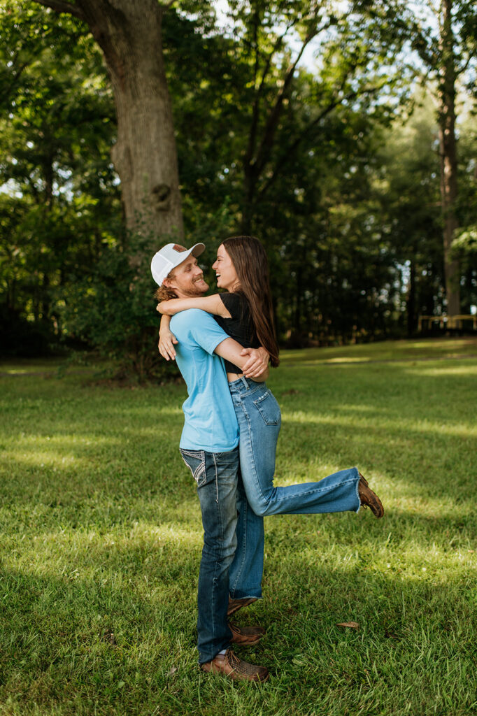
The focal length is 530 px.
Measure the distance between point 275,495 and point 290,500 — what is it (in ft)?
0.25

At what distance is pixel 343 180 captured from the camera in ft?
114

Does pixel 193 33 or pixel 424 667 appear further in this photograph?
pixel 193 33

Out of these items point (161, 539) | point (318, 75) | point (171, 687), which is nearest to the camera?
point (171, 687)

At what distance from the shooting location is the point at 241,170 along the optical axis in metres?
22.2

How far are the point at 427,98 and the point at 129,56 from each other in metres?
29.0

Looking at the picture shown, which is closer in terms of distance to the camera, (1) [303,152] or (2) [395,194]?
(1) [303,152]

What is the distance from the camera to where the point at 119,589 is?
3002mm

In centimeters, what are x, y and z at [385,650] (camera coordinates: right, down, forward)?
(68, 137, 250)

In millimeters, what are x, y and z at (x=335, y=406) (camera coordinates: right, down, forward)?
(1562, 784, 8625)

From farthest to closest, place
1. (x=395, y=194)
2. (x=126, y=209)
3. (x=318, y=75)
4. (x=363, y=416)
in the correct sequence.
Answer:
(x=395, y=194) → (x=318, y=75) → (x=126, y=209) → (x=363, y=416)

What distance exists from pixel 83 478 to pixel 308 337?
3099cm

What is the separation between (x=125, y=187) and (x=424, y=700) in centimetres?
1072

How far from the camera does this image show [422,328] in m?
35.2

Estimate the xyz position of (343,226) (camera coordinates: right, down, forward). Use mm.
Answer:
(7020, -8851, 35906)

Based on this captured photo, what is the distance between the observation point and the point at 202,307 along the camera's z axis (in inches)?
93.6

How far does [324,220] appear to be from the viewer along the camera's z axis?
35.2 metres

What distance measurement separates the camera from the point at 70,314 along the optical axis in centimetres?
1039

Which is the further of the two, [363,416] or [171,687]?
[363,416]

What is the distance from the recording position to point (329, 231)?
35.2 metres

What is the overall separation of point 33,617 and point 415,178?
1444 inches

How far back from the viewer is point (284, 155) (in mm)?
20031

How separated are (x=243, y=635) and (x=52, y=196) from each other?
92.4 ft
